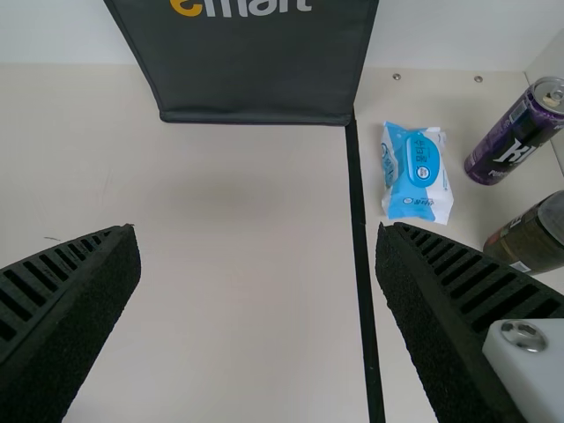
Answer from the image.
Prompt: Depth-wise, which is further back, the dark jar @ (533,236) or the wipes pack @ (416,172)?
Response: I think the wipes pack.

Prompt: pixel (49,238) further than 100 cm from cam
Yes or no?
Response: no

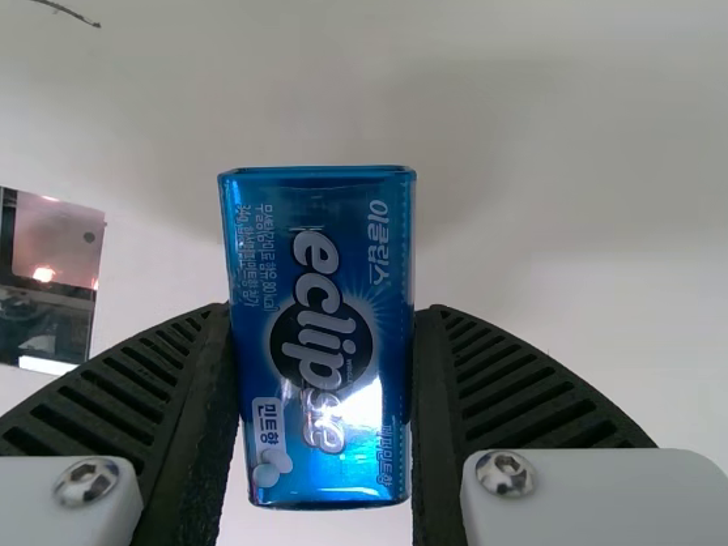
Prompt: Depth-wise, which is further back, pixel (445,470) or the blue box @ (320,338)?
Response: I think the blue box @ (320,338).

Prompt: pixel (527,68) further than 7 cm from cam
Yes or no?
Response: yes

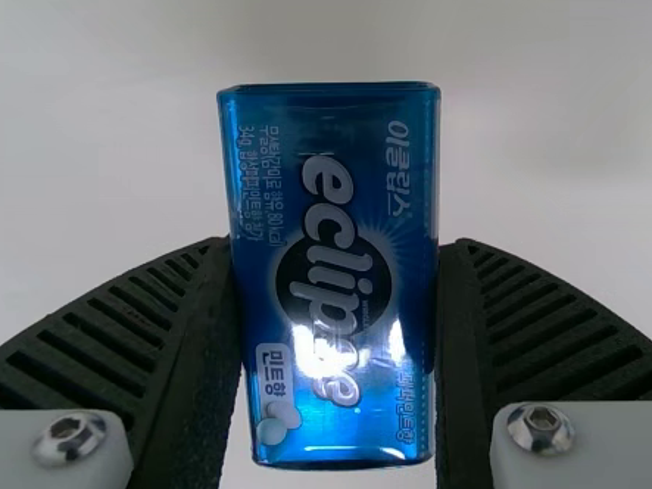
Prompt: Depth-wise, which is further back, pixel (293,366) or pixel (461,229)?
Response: I think pixel (461,229).

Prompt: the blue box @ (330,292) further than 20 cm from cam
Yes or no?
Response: no

